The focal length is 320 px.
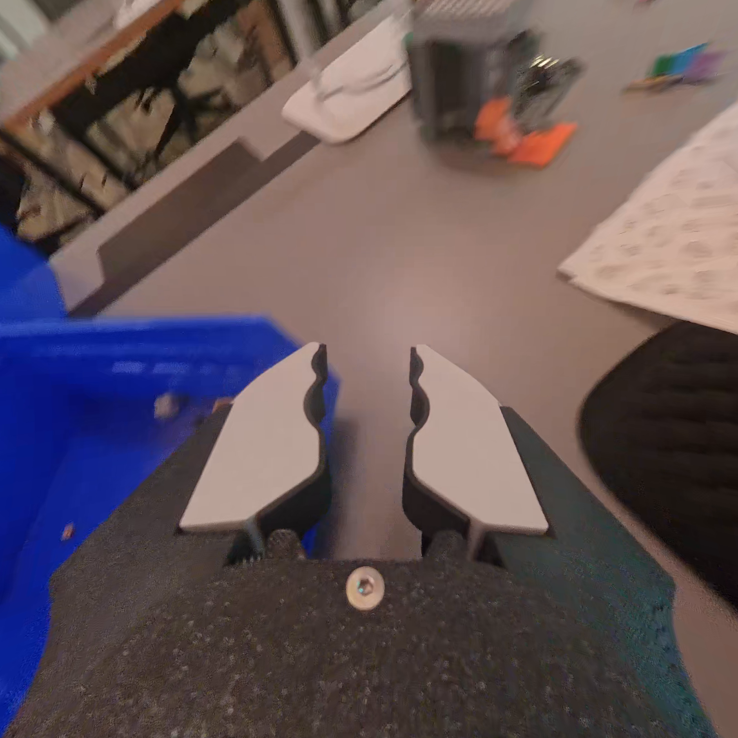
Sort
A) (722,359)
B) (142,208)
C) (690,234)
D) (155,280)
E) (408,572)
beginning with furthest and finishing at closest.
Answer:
1. (142,208)
2. (155,280)
3. (690,234)
4. (722,359)
5. (408,572)

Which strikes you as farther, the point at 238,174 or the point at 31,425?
the point at 238,174

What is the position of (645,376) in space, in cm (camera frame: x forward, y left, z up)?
(17.2, -15.2, -0.4)

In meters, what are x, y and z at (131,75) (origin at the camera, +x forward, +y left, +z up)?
(1.243, 0.925, 1.145)

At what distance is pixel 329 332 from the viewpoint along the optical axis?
10.72 inches

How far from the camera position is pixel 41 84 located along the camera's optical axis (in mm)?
1069

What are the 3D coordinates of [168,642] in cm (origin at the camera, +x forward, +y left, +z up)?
(4.3, 2.7, -3.7)

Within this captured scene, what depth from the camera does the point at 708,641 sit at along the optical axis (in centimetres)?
14.0

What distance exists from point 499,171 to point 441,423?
29.4 cm

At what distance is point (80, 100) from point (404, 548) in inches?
71.62

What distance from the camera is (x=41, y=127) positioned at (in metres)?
3.083

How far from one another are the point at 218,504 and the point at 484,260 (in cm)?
25.3

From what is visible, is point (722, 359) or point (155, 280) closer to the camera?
point (722, 359)

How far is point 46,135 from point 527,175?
466.5 cm

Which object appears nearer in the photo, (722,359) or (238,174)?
(722,359)

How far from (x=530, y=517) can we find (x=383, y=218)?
300 millimetres

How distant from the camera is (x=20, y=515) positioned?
0.274m

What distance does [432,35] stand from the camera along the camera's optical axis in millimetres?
244

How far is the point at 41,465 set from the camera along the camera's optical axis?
28.6cm

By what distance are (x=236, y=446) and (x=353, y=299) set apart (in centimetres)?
21.7

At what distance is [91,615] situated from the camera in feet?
0.159

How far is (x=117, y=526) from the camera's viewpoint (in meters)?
0.060

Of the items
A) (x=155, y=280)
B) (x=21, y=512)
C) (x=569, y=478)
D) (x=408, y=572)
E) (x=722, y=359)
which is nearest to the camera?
(x=408, y=572)
